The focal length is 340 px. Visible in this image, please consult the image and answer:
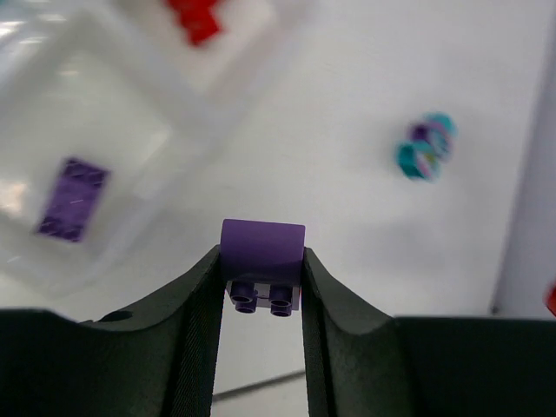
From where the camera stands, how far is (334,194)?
1.412 feet

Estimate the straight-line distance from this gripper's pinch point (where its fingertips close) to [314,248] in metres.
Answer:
0.284

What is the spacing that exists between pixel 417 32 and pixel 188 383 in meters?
0.516

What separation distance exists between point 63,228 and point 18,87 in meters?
0.102

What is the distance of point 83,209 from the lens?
10.24 inches

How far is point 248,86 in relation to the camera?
341 millimetres

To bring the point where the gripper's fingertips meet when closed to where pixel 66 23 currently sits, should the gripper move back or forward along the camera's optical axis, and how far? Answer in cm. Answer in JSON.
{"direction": "forward", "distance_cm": 3.8}

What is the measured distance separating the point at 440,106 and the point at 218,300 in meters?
0.514

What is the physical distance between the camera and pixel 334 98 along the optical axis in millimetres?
402

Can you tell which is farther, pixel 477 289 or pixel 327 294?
pixel 477 289

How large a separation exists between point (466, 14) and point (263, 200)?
0.436 m

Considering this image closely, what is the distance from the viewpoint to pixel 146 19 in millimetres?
281

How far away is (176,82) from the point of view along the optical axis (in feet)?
0.741

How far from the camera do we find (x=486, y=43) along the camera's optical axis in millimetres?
551

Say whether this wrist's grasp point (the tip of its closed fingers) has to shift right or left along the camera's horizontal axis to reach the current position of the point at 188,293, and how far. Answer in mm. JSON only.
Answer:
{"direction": "left", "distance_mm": 18}

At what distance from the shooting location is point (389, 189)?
0.486m

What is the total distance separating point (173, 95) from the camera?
23.2 centimetres

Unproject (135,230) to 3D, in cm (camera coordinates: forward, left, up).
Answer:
(30.8, 12.8, -1.8)

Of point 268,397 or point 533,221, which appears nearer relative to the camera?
point 268,397

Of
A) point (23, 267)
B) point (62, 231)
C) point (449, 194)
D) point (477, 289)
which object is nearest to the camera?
point (23, 267)

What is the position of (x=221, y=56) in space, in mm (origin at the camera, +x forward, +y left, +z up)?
(320, 52, 146)

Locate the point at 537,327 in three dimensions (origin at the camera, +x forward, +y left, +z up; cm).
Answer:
(3.3, -2.6, -1.2)

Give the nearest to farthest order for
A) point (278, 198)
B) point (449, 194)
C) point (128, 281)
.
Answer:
point (128, 281), point (278, 198), point (449, 194)

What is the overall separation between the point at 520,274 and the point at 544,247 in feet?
0.250

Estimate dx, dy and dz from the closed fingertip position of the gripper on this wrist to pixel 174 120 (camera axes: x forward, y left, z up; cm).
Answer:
(14.2, 8.2, 9.5)

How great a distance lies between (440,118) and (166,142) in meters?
0.386
